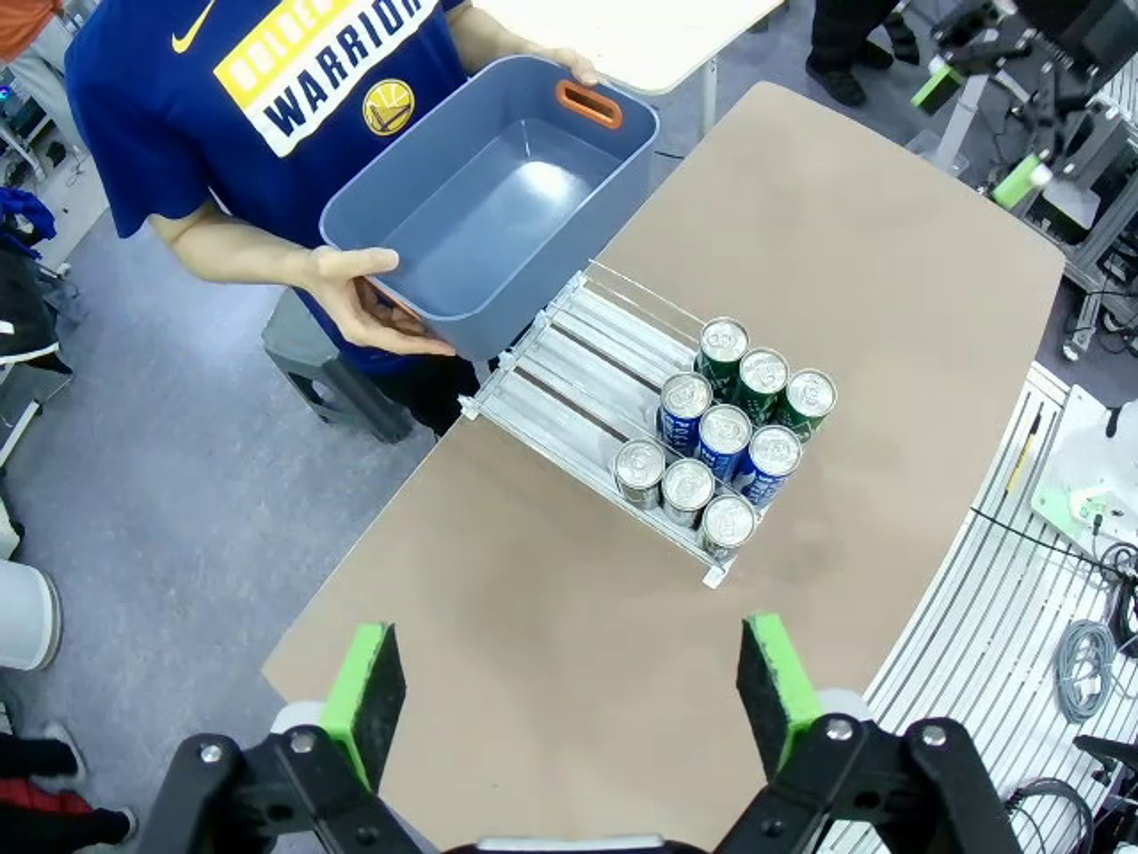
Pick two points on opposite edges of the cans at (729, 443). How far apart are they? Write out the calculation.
True size ≈ 4.9 cm
Edge pixels: (697, 445), (747, 443)
Apparent size = √((747 − 697)² + (445 − 443)²) = 50 px
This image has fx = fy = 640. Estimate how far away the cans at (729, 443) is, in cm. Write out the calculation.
Depth = focal length × true size / apparent size = 640 × 4.9 / 50 = 62.7 cm
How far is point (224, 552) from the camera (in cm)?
173.1
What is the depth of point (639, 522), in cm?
73.9
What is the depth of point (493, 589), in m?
0.731
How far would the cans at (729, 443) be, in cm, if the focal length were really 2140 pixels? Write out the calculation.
Depth = focal length × true size / apparent size = 2140 × 4.9 / 50 = 209.7 cm
